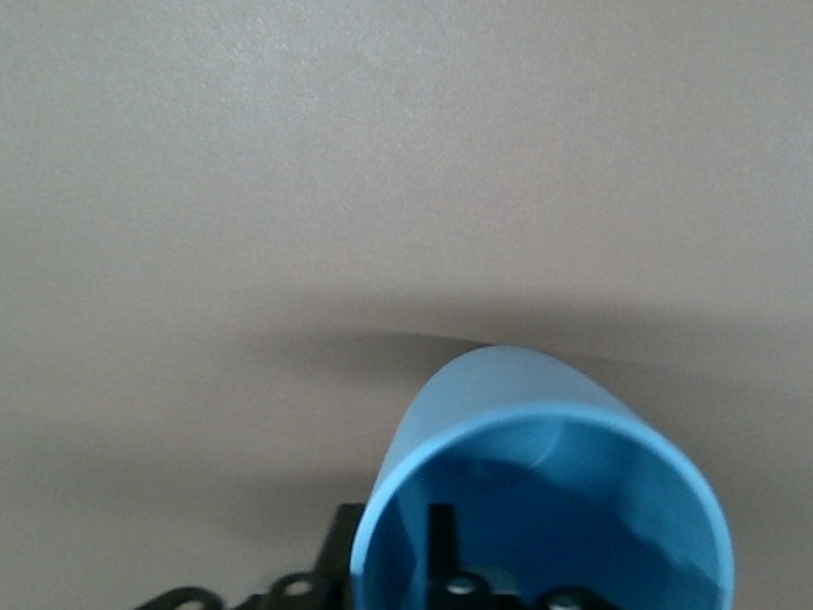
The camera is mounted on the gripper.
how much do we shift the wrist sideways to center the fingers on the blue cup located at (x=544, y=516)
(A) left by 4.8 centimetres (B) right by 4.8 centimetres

(B)

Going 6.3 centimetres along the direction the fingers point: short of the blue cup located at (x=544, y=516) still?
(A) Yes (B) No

(B)

